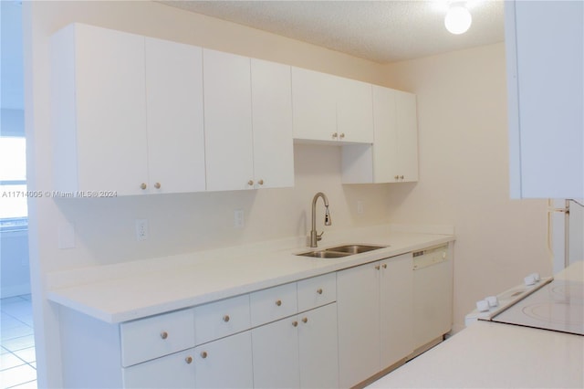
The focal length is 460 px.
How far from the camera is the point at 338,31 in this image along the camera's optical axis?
332 centimetres

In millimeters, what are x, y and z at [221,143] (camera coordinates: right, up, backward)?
(-397, 284, -2576)

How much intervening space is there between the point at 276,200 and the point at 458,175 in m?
1.73

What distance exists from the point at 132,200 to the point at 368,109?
1.97 metres

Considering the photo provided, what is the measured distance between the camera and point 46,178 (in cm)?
223

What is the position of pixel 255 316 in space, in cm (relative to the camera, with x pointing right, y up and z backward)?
(-18, -61, -231)

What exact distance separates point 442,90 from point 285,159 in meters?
1.94

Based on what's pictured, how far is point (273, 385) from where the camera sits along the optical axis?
2.39 m

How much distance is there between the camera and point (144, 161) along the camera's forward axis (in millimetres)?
2254

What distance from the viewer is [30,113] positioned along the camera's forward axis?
2207 mm

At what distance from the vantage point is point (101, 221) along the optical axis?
2.43 m

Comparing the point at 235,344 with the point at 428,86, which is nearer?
the point at 235,344

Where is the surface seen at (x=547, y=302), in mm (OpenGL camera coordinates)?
(1025, -435, -1845)

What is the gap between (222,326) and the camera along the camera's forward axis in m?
2.15

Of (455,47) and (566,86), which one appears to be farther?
(455,47)

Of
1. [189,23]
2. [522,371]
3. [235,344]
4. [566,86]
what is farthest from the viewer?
[189,23]

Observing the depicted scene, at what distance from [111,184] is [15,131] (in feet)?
19.0

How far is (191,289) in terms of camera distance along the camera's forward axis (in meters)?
2.13

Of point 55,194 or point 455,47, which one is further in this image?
point 455,47

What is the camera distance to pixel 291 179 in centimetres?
296

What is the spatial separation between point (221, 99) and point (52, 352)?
1.55 meters

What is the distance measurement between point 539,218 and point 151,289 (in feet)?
9.85

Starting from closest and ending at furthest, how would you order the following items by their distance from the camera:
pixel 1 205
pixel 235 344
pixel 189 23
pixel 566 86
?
1. pixel 566 86
2. pixel 235 344
3. pixel 189 23
4. pixel 1 205
